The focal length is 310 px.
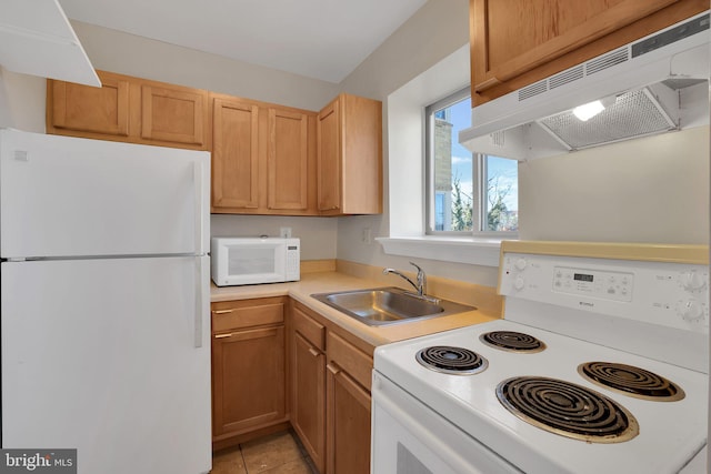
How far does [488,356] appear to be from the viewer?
2.92 ft

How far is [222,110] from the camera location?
213 centimetres

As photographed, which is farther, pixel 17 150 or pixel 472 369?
pixel 17 150

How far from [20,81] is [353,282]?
6.75 feet

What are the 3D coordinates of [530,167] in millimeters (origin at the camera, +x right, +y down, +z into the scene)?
(695, -278, 1247)

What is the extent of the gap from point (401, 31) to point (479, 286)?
165cm

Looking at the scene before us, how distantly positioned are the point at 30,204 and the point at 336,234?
6.38 feet

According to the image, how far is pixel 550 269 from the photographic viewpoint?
3.48ft

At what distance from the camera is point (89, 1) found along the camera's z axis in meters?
1.84

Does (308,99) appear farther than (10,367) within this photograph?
Yes

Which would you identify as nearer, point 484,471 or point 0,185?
point 484,471

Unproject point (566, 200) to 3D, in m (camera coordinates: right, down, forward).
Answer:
(0.77, -0.13, 1.15)

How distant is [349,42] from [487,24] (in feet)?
4.61

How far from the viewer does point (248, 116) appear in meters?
2.21

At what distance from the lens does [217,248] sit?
78.8 inches

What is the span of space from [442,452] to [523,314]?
27.3 inches

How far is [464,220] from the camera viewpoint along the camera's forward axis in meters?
1.96

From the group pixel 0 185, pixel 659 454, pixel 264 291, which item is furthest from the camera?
pixel 264 291

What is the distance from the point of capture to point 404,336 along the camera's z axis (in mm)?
1059

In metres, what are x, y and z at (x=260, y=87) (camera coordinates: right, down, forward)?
(-0.77, -1.22, 2.55)

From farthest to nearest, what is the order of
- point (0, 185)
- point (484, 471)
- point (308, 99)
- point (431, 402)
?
point (308, 99) → point (0, 185) → point (431, 402) → point (484, 471)

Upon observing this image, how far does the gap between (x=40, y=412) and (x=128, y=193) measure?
0.95 metres

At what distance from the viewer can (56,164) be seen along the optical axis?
1268 millimetres
